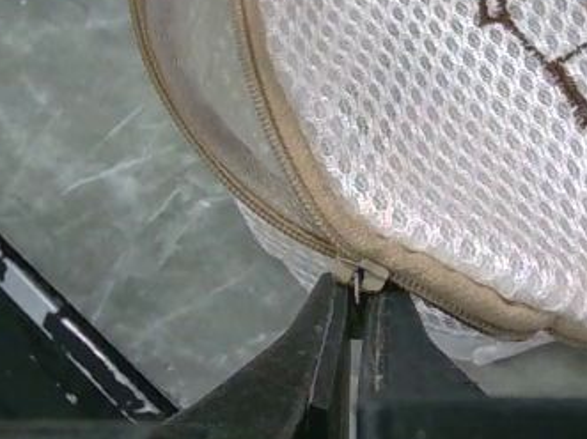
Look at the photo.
the spot at (566, 16)-the spot at (25, 411) closer to camera - the spot at (566, 16)
sensor-to-spot at (527, 330) distance - 133 millimeters
the spot at (518, 432) camera range - 32 millimeters
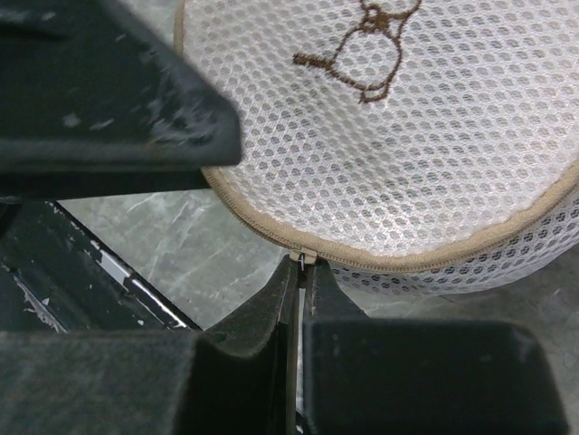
the spot at (551, 196)-the spot at (232, 209) closer to camera - the spot at (551, 196)
sensor-to-spot at (488, 117) distance - 122 millimeters
the spot at (403, 82) camera range - 130 millimeters
